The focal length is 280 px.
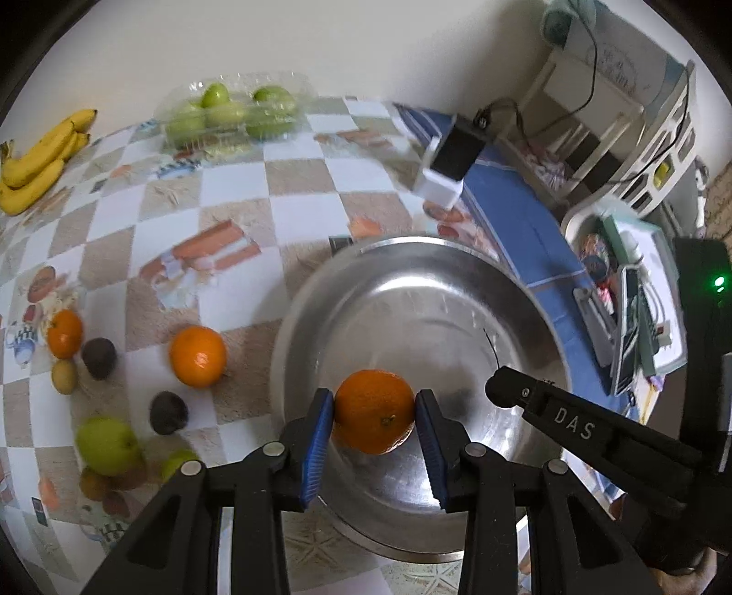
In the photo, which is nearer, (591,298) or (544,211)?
(591,298)

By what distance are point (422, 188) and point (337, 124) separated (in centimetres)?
16.4

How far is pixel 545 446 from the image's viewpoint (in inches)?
7.21

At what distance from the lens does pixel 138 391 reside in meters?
0.137

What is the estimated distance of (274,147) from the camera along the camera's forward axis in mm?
259

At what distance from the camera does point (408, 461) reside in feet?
0.563

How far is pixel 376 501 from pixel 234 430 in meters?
0.100

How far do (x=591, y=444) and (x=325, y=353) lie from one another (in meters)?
0.157

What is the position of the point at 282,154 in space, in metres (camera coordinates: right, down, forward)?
(-0.096, -0.182, 0.256)

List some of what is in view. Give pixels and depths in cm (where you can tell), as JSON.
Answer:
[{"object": "orange mandarin", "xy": [374, 410], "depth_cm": 11.1}, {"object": "steel bowl", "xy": [540, 321], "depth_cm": 21.8}, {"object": "green apple", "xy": [108, 444]}]

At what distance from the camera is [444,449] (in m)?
0.076

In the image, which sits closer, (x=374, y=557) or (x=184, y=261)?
(x=374, y=557)

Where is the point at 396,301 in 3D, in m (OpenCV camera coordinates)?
(0.020, -0.016, 0.216)

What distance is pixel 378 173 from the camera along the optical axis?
282 mm

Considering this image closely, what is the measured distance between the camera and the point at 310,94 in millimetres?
253

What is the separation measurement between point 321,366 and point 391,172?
9.26 inches

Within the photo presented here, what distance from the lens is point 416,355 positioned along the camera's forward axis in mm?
204

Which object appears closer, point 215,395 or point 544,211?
point 215,395
